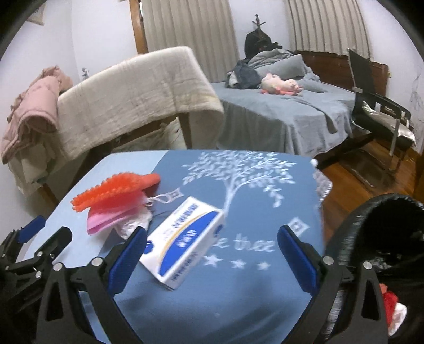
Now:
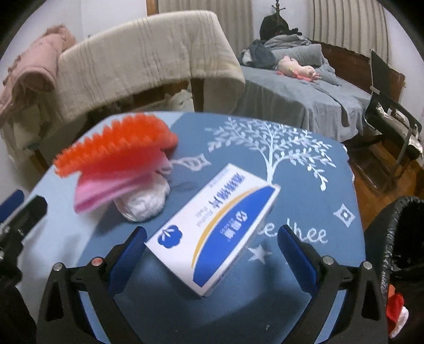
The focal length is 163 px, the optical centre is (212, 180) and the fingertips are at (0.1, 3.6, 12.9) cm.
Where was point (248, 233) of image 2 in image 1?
[194, 245]
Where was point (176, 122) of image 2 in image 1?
[159, 162]
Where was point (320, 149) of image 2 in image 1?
[282, 169]
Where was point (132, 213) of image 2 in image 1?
[127, 234]
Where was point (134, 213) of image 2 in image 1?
[127, 234]
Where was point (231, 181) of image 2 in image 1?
[188, 210]
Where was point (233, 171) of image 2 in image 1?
[191, 202]
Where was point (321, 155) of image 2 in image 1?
[281, 175]
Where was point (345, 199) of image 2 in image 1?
[300, 212]
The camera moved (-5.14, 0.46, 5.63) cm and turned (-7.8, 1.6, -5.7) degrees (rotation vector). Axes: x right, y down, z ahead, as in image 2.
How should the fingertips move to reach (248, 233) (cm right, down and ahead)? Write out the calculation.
Same point in image 1: (194, 245)
Lens distortion: too large to triangulate
Depth ≈ 10.4 cm
Right of the camera ≈ 2.5 cm
Down from the camera ≈ 3.6 cm
Offset = (right, down, depth) - fingertips = (2.5, 3.6, 10.4) - (0.1, 3.6, 12.9) = (2.4, 0.0, -2.5) cm
Between the fingers? maybe
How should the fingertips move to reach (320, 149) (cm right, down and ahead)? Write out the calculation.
Same point in image 1: (282, 169)
Lens distortion: too large to triangulate
Depth ≈ 21.2 cm
Right of the camera ≈ 17.1 cm
Down from the camera ≈ -4.9 cm
Offset = (right, down, depth) - fingertips = (17.1, -4.9, 21.2) - (0.1, 3.6, 12.9) = (17.0, -8.5, 8.3) cm
Between the fingers? no
